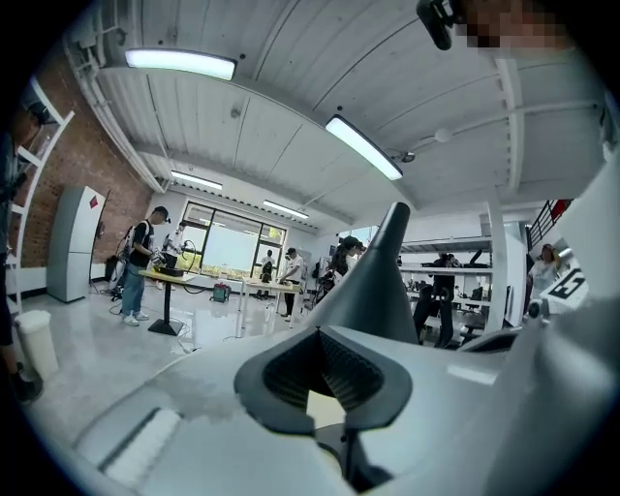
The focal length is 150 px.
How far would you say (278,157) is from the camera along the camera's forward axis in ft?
6.891

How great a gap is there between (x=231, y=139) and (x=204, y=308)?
2.975m

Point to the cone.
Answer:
(373, 287)

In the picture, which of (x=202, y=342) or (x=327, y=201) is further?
(x=327, y=201)

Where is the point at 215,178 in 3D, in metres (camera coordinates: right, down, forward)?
(-2.230, -1.656, 2.807)

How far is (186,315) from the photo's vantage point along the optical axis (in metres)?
1.828

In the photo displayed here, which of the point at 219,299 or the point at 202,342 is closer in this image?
the point at 202,342

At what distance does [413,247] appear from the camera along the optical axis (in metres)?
2.214

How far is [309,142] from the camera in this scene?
1.745 m

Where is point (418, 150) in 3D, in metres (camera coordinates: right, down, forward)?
(1.362, -1.282, 1.408)

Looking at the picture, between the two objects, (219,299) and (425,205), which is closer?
(425,205)

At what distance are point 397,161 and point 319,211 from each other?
2152mm

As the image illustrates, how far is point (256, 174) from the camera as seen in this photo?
262.3cm

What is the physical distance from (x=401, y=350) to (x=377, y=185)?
9.320 feet

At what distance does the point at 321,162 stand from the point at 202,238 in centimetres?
381.0

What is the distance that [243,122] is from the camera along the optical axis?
1.440m

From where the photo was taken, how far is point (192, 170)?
2428 mm

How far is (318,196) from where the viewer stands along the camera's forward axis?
2996 millimetres
